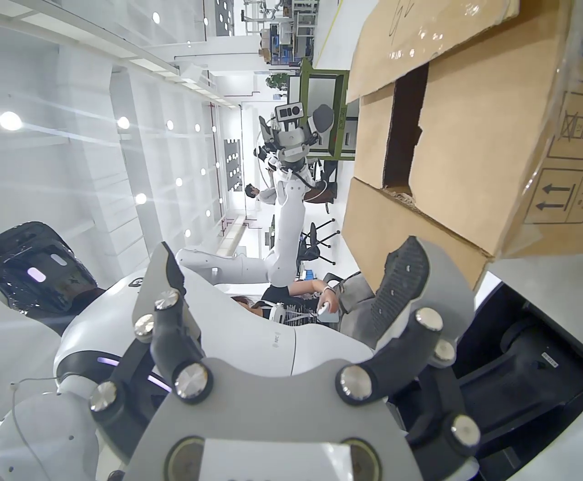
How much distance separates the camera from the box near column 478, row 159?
About 0.13m.
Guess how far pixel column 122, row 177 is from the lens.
About 4.46m.
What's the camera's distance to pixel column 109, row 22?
About 3.37m.
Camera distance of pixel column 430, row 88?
About 0.18m.
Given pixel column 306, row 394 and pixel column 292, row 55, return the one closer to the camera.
Pixel column 306, row 394.
